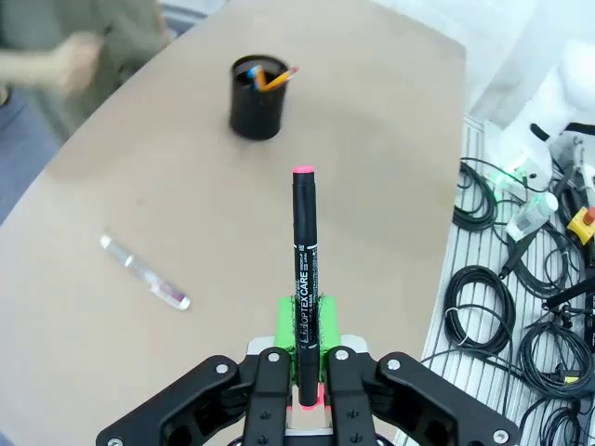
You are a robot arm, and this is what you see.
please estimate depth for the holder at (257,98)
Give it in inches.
~15.9 in
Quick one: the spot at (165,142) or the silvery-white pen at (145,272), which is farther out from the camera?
The spot at (165,142)
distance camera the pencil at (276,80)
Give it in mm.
~395 mm
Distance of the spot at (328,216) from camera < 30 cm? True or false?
False
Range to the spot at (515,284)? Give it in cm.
~61.5 cm
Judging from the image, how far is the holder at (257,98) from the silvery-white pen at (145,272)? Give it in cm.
~25.3 cm
